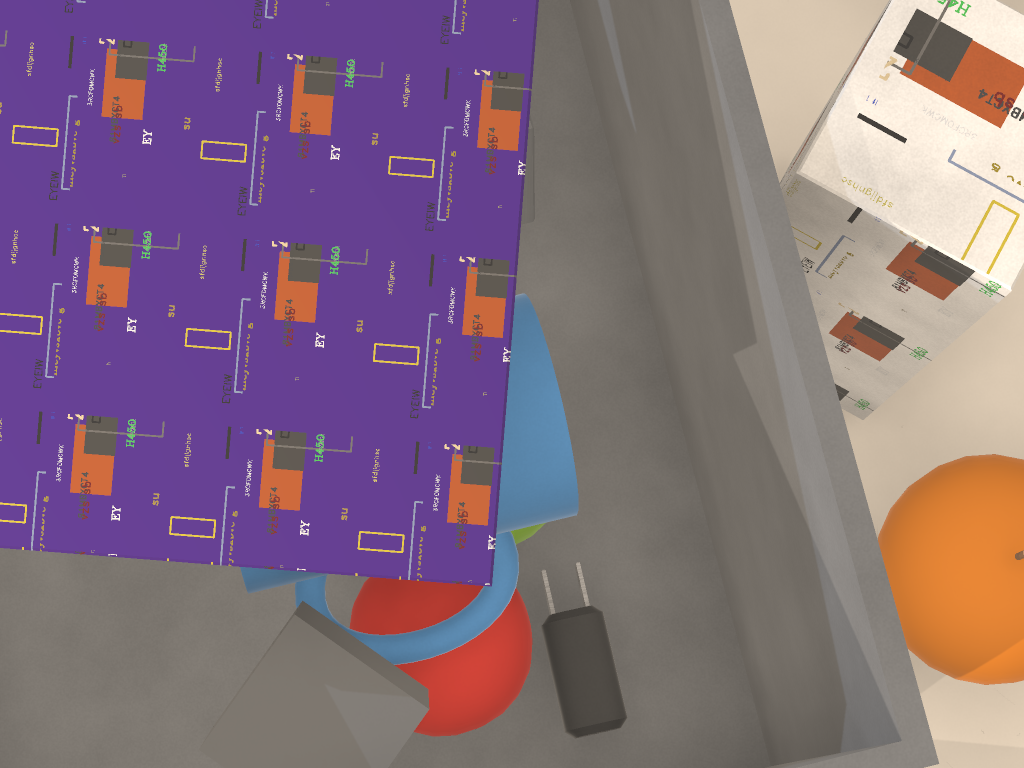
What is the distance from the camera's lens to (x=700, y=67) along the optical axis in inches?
27.36

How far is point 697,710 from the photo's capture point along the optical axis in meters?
0.85

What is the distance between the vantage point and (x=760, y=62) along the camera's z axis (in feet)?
2.97

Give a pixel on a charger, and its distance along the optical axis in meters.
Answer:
[582,666], 0.832 meters

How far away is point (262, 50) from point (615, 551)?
0.920ft

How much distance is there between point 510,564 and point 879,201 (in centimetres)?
17.7

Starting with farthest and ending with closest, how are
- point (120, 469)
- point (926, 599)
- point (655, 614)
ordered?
point (655, 614), point (926, 599), point (120, 469)

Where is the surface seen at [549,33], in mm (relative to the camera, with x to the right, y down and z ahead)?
(14, -134, 899)

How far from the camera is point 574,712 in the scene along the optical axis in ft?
2.72

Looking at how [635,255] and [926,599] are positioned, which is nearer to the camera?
[926,599]

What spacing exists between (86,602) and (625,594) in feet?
0.64

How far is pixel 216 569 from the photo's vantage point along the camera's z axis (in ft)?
2.80

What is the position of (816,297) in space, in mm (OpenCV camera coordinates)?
(100, -28, 772)

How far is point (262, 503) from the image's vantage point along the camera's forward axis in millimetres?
652

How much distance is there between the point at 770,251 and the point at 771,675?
0.660ft

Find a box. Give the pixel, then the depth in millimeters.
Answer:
(913, 191), 676 millimeters

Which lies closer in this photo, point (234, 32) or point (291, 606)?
point (234, 32)

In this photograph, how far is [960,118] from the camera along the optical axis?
0.68 m

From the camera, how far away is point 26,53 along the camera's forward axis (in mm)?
653
